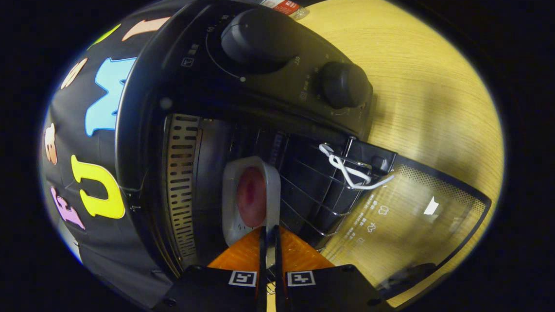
viewer distance to the spot at pixel (255, 256) (centimeters):
8
the spot at pixel (360, 123) depth estimate (centimeters):
13
range to the spot at pixel (366, 132) (centimeters):
14
more distant: the spot at pixel (360, 240) or the spot at pixel (284, 252):
spot at pixel (360, 240)
line length the spot at pixel (360, 95) to the spot at pixel (366, 132) (centimeters):
7
the spot at pixel (360, 95) camera depth (centimeters):
9
the spot at pixel (360, 240) to the spot at pixel (360, 123) straight line (centimeters):
14
the spot at pixel (394, 225) camera depth (centimeters):
10
